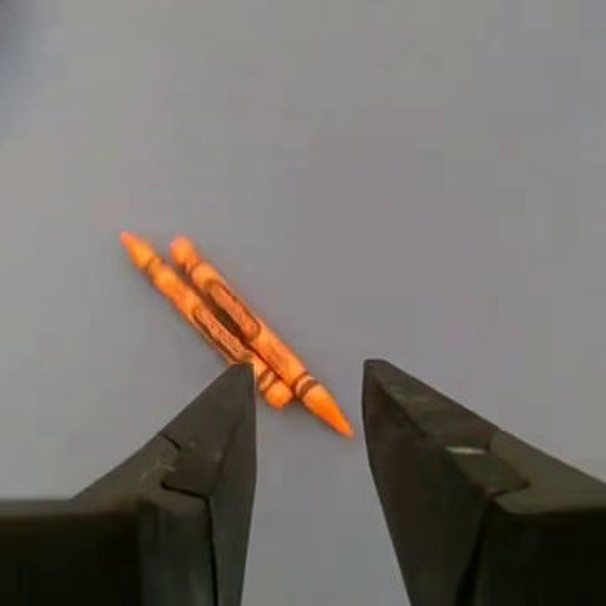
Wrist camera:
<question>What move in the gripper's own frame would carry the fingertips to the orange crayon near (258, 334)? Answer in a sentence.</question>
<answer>The gripper should go 0.9 cm to the left, 2.2 cm down and 8.2 cm forward.</answer>
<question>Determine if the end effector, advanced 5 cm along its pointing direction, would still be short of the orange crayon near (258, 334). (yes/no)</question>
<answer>Yes.</answer>
